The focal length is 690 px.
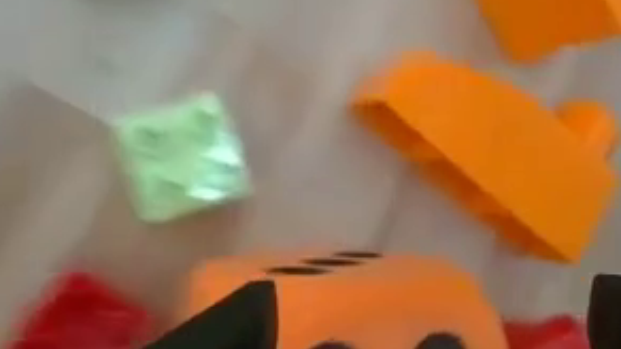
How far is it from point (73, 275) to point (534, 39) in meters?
0.17

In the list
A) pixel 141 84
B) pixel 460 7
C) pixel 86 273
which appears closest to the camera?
pixel 86 273

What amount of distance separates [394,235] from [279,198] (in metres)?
0.04

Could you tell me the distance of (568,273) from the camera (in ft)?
0.90

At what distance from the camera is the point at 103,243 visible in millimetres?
223

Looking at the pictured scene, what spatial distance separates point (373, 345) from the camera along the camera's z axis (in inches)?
6.45

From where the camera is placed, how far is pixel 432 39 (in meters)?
0.26

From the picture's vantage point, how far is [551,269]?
0.27 meters

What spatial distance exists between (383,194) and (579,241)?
72 mm

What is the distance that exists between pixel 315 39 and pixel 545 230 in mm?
104

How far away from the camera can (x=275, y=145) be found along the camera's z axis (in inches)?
9.40

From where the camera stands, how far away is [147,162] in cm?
20.7

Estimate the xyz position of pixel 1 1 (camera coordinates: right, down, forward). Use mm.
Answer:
(-92, -52, 215)

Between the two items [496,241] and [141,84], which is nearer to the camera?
[141,84]

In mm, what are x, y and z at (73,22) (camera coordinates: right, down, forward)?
(-72, -47, 220)

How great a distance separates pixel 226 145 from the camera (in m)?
0.21

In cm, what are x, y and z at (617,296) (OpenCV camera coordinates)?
(4.4, 1.7, 9.4)

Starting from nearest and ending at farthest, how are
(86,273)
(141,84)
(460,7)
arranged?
(86,273) → (141,84) → (460,7)

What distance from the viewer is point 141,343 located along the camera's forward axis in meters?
0.21

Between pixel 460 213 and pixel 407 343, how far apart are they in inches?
3.98

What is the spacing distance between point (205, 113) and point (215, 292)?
59 millimetres

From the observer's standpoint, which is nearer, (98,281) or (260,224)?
(98,281)

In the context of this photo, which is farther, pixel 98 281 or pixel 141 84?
pixel 141 84
